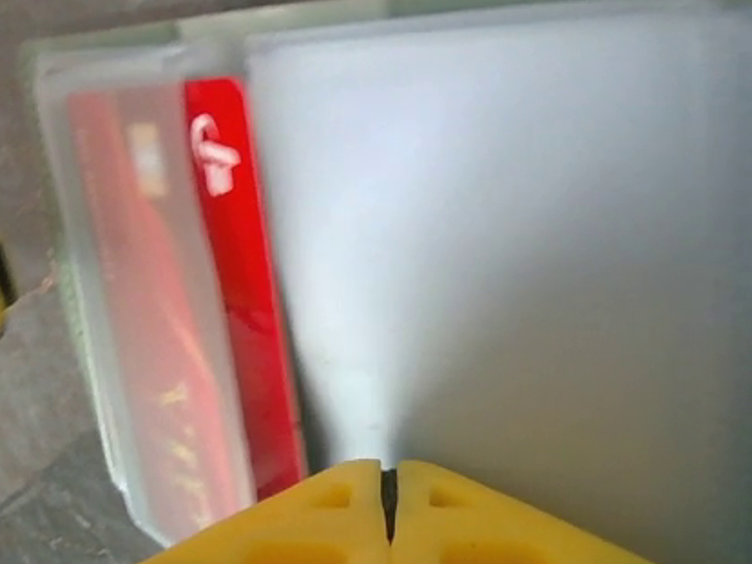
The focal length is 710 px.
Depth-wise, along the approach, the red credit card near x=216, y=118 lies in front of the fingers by 0.03m.
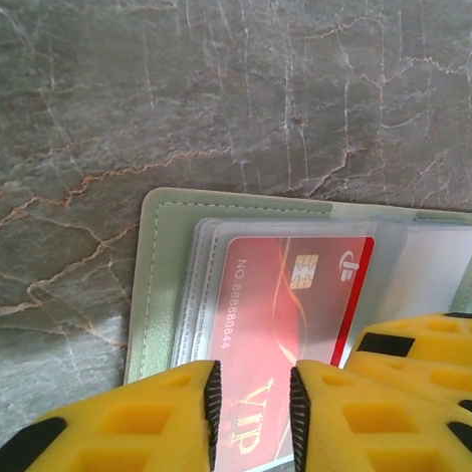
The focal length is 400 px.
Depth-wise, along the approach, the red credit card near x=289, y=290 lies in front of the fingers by 0.03m.
